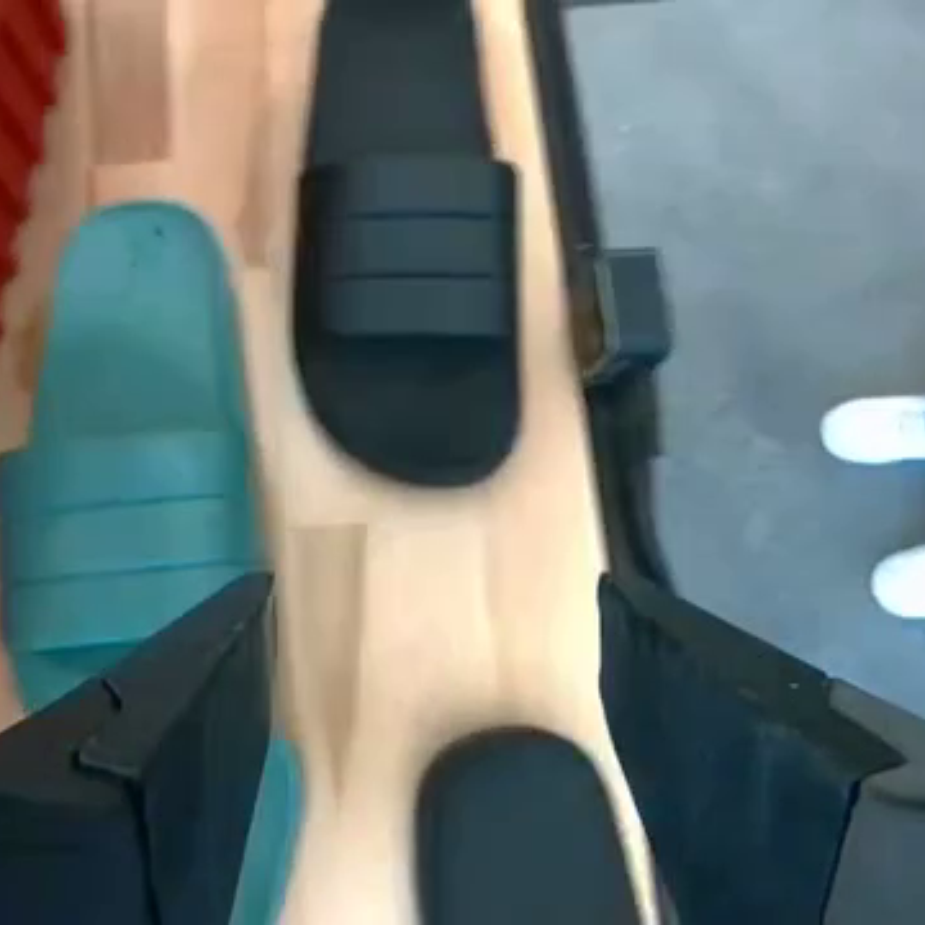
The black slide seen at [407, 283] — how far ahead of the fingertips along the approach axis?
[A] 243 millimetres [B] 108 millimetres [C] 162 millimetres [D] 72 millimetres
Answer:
[A] 243 millimetres
